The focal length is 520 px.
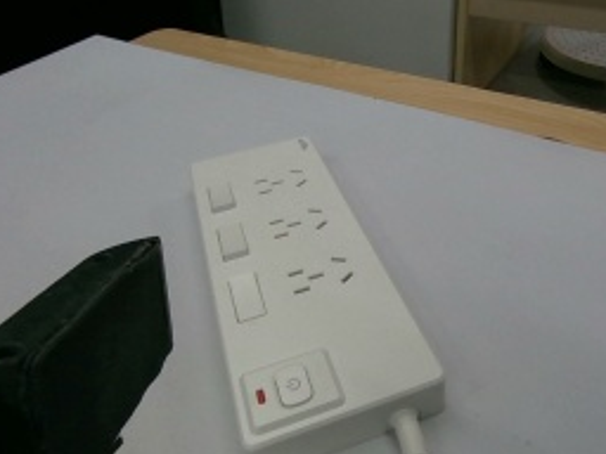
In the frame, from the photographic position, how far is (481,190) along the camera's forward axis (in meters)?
0.334

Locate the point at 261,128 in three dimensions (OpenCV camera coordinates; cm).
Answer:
(-3.3, -8.2, 43.3)

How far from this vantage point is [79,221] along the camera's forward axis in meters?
0.365

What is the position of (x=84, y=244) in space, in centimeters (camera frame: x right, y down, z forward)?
(-13.9, 1.1, 34.5)

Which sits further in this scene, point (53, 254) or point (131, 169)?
point (131, 169)

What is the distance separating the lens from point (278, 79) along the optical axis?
0.505m

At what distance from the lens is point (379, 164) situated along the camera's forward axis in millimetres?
371

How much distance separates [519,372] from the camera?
0.747 feet

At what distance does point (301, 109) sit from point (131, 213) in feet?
0.561

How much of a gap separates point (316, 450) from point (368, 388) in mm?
33

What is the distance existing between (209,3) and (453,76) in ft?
2.623

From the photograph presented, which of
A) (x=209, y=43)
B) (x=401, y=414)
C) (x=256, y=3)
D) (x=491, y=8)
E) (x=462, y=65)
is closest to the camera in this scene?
(x=401, y=414)

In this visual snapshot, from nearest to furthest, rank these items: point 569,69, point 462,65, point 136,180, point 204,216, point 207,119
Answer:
point 204,216 → point 136,180 → point 207,119 → point 462,65 → point 569,69

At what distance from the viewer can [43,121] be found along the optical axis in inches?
19.34

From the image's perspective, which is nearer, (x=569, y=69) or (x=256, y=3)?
(x=569, y=69)

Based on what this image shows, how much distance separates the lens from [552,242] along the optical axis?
0.288m

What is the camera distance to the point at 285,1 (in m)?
1.716

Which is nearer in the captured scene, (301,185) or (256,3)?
(301,185)

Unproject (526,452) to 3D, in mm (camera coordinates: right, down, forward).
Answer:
(91, 92, 200)

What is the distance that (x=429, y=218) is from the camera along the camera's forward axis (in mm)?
318

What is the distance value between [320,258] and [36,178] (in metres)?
0.265

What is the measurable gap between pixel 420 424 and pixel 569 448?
6.1 centimetres

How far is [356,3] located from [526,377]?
1.542m
